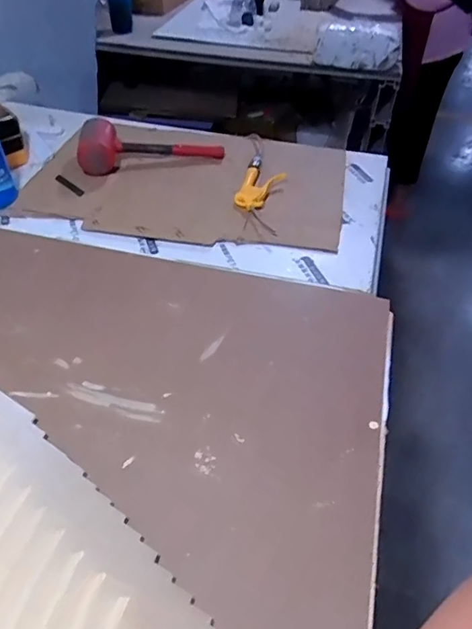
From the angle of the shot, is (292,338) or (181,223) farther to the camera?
(181,223)

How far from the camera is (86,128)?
105.2cm

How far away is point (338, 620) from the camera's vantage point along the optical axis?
1.660ft

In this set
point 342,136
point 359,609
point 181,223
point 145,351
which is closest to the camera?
point 359,609

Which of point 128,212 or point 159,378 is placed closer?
point 159,378

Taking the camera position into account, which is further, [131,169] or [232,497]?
[131,169]

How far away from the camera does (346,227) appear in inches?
37.09

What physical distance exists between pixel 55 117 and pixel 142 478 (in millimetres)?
1062

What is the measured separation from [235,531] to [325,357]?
25.6cm

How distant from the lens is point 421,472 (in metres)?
1.46

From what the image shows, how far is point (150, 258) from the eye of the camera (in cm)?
83.2

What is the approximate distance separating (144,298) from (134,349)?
0.350 feet

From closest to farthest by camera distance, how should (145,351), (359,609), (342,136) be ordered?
(359,609)
(145,351)
(342,136)

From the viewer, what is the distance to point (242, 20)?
1.85 meters

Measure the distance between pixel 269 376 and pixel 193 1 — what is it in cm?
209.9

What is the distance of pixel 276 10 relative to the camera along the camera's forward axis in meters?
2.08

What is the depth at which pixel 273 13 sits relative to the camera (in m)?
2.08

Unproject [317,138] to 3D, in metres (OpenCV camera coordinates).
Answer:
(0.386, -0.831, 2.312)

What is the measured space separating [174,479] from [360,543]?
0.21m

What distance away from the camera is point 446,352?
2.06 metres

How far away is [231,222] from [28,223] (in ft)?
1.25

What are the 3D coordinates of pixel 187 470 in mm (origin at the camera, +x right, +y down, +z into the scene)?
(-54, 176, 550)

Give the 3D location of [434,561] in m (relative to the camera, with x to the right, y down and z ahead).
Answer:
(0.514, 0.642, 1.271)
